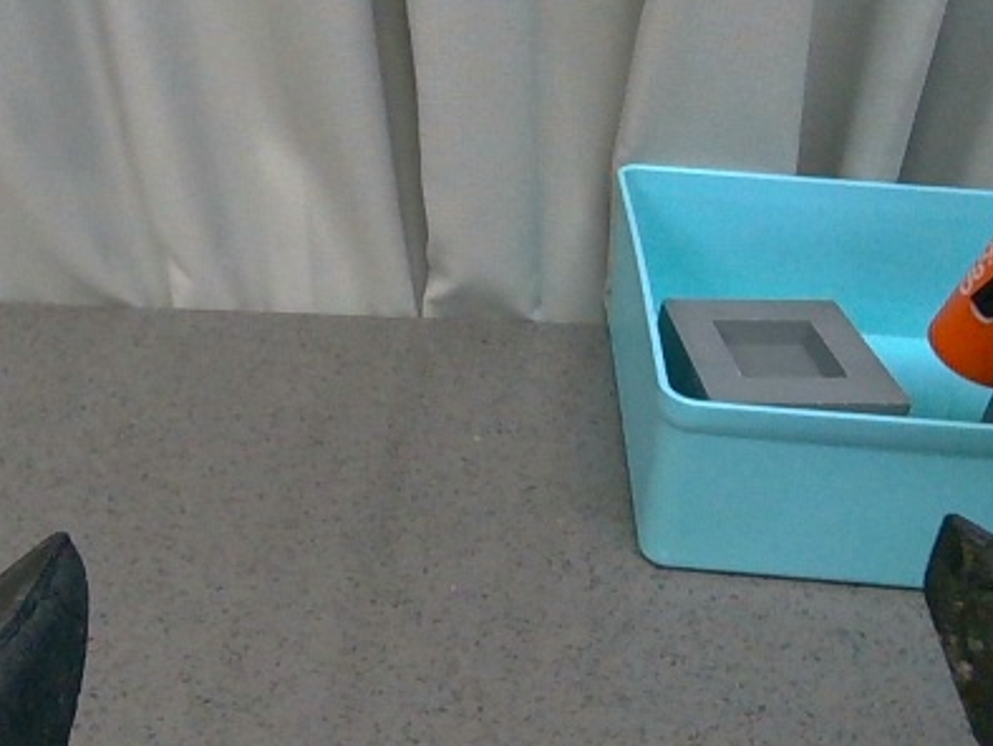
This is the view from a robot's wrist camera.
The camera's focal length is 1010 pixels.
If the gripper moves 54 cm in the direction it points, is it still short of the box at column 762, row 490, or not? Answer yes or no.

No.

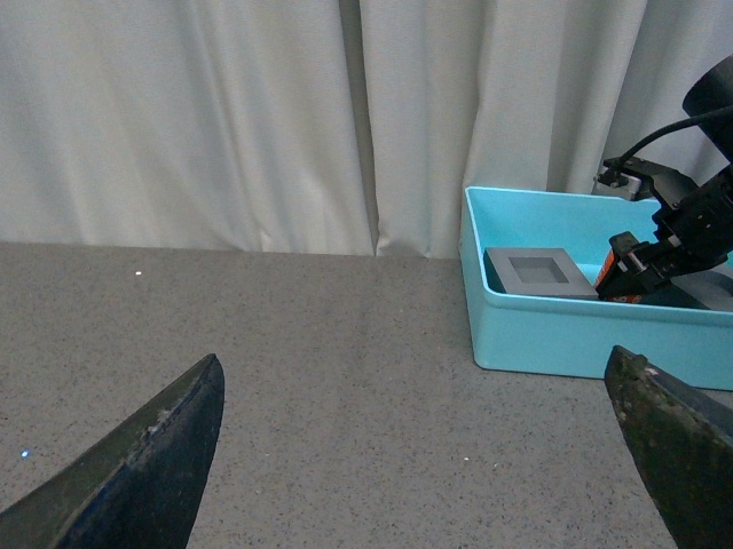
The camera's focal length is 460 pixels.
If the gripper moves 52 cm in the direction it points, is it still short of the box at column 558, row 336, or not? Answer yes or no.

No.

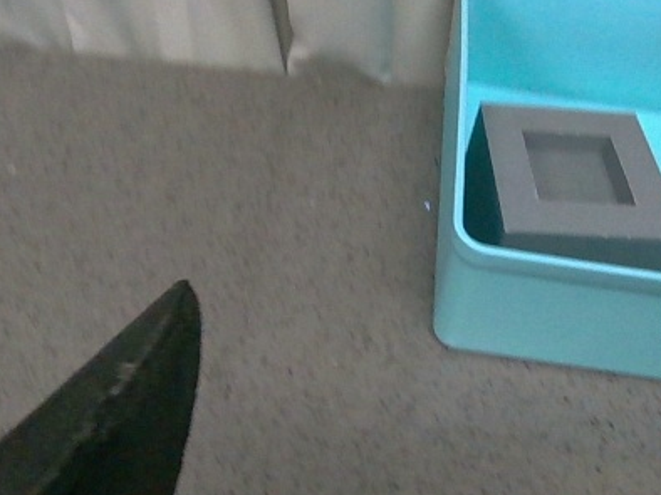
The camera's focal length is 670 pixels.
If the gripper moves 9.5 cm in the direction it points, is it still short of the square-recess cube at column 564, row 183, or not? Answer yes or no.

Yes.

